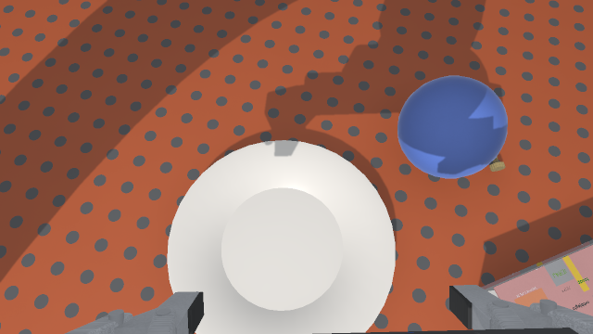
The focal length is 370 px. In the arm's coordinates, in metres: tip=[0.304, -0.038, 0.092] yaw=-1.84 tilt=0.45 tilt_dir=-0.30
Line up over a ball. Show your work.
Ball: at (452, 126)
Going straight down, the gripper lands at: (314, 307)
Gap right in the picture: about 0.081 m
Gap up in the picture: about 0.094 m
Picture right, in the arm's axes = (cos(yaw), sin(yaw)) = (cos(-1.84), sin(-1.84)) = (-0.266, -0.964)
Picture up, in the arm's axes = (-sin(yaw), cos(yaw)) = (0.964, -0.266)
Move = gap right * picture right + gap up * picture up = 0.081 * (-0.266, -0.964) + 0.094 * (0.964, -0.266) = (0.069, -0.103) m
New position = tip + move = (0.304, -0.038) + (0.069, -0.103) = (0.373, -0.141) m
Length of the move = sqrt(0.069^2 + (-0.103)^2) = 0.124 m
Lined up before the move (within 0.02 m)? 0.124 >= 0.02, so no
